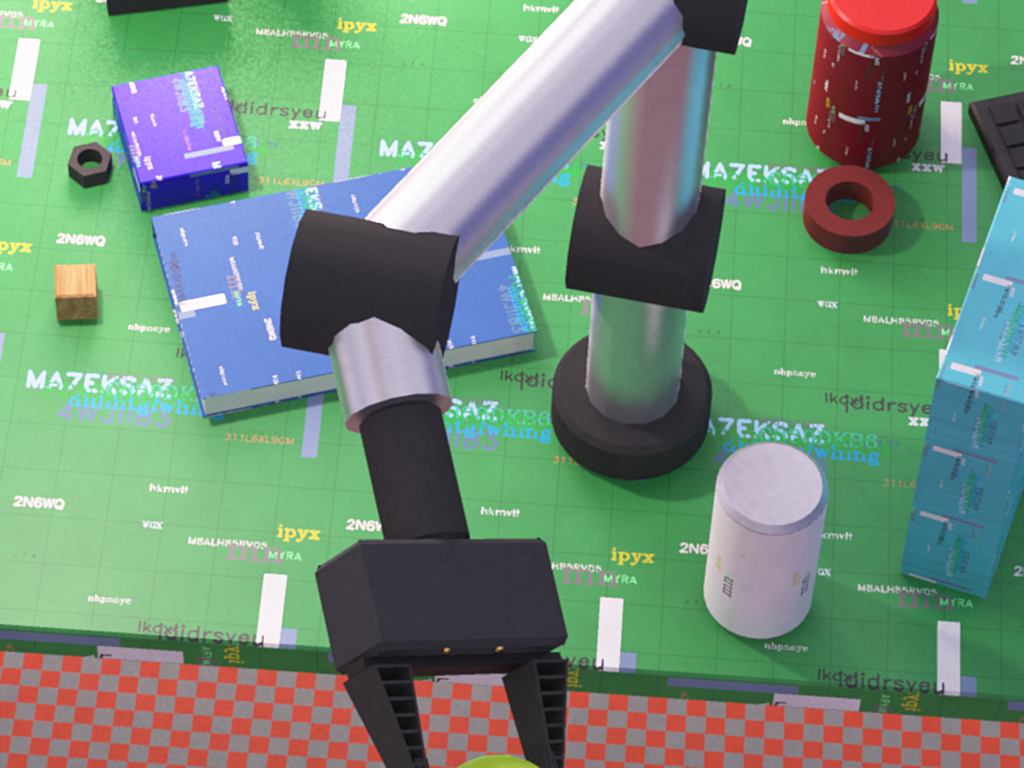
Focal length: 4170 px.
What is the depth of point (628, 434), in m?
2.571
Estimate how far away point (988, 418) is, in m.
2.406
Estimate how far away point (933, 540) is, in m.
2.520
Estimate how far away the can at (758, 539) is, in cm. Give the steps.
Real size ≈ 6.4 cm
Edge pixels: (711, 532), (819, 549)
Size in pixels = √((819 - 711)² + (549 - 532)²) = 109 px
Distance = focal length · real size / size in pixels = 4170 · 6.4 / 109 = 244.8 cm
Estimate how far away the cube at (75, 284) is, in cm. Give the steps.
Real size ≈ 3.4 cm
Edge pixels: (75, 265), (77, 318)
Size in pixels = √((77 - 75)² + (318 - 265)²) = 53 px
Distance = focal length · real size / size in pixels = 4170 · 3.4 / 53 = 267.5 cm
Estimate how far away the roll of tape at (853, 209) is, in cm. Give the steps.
Real size ≈ 5.9 cm
Edge pixels: (803, 209), (894, 209)
Size in pixels = 894 - 803 = 91 px
Distance = focal length · real size / size in pixels = 4170 · 5.9 / 91 = 270.4 cm
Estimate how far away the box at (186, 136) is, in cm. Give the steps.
Real size ≈ 7.4 cm
Edge pixels: (124, 149), (236, 127)
Size in pixels = √((236 - 124)² + (149 - 127)²) = 114 px
Distance = focal length · real size / size in pixels = 4170 · 7.4 / 114 = 270.7 cm
